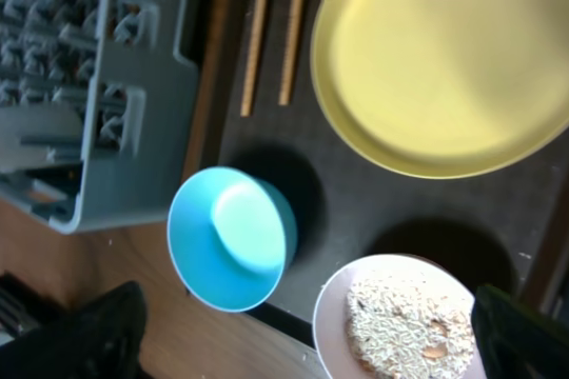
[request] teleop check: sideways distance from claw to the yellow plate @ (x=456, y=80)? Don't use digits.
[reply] Four inches to the right
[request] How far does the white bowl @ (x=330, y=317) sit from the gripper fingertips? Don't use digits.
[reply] Seven inches
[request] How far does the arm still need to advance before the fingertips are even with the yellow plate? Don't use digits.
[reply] Seven inches
